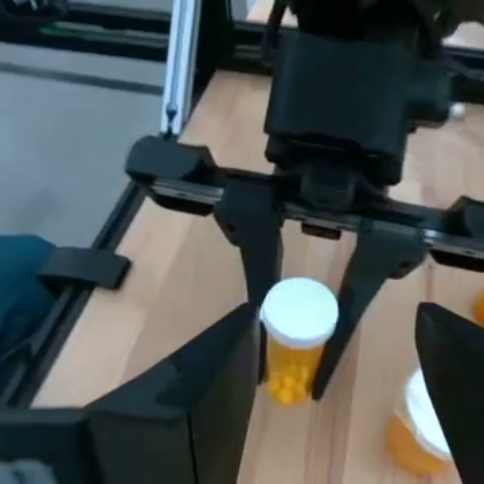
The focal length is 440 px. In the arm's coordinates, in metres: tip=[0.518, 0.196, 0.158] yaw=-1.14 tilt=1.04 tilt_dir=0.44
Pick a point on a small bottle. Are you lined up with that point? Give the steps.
Small bottle: at (300, 304)
Going straight down, the gripper lands at: (317, 467)
Offset right in the picture: about -0.009 m
Offset up in the picture: about 0.025 m
Picture right, in the arm's axes = (cos(yaw), sin(yaw)) = (cos(-1.14), sin(-1.14)) = (0.418, -0.909)
Picture up, in the arm's axes = (-sin(yaw), cos(yaw)) = (0.909, 0.418)
Move = offset right * picture right + offset up * picture up = -0.009 * (0.418, -0.909) + 0.025 * (0.909, 0.418) = (0.019, 0.019) m
New position = tip + move = (0.518, 0.196) + (0.019, 0.019) = (0.537, 0.215) m
Distance to move = sqrt(0.019^2 + 0.019^2) = 0.027 m
Lined up (within 0.02 m)? 0.027 >= 0.02, so no
